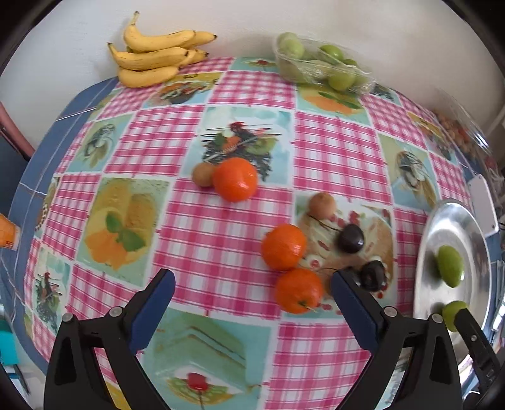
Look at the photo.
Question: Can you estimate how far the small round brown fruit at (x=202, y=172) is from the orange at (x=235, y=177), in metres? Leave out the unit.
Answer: 0.039

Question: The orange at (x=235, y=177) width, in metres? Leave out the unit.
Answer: 0.039

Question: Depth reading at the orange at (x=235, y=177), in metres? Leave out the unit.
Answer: 0.159

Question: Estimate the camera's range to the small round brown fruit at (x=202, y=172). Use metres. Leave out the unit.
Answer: 0.177

